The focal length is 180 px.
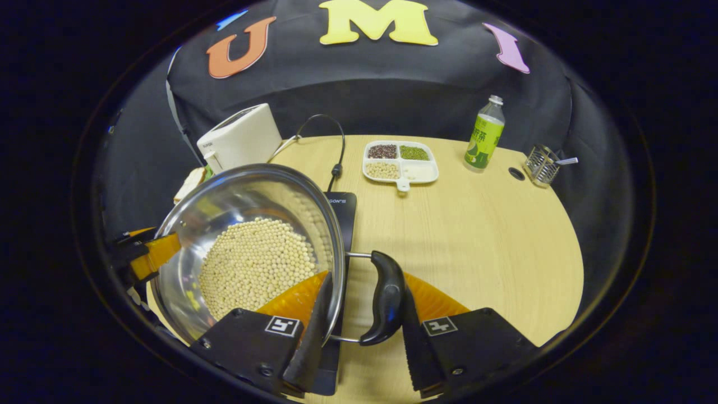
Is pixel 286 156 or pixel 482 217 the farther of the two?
pixel 286 156

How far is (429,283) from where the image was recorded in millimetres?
212

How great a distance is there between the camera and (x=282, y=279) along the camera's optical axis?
169 mm

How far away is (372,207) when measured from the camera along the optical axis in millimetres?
311

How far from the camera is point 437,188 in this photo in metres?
0.331

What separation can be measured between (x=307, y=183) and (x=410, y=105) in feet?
1.672

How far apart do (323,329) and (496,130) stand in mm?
435

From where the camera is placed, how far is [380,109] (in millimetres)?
494

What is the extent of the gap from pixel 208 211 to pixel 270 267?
0.142 m

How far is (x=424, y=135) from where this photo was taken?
557mm

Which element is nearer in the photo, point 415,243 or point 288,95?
point 415,243

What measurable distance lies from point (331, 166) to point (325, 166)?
1.6 cm

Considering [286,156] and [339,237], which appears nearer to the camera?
[339,237]

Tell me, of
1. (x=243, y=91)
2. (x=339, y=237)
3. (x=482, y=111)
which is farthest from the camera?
(x=243, y=91)

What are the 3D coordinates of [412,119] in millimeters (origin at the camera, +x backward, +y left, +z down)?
(-512, -172, -330)

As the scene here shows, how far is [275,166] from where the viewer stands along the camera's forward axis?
18.2cm

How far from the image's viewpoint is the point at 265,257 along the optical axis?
0.187 m

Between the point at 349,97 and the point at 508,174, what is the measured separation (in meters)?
0.530

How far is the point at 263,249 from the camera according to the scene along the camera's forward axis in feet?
0.635

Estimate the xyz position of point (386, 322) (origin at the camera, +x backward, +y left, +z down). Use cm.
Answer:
(-8.4, -1.5, 7.7)

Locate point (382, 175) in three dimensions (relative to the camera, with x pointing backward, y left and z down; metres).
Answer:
(-0.340, -0.042, -0.069)

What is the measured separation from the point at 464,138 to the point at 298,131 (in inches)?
22.91

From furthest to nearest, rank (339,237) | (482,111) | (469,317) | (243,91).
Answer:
(243,91), (482,111), (339,237), (469,317)
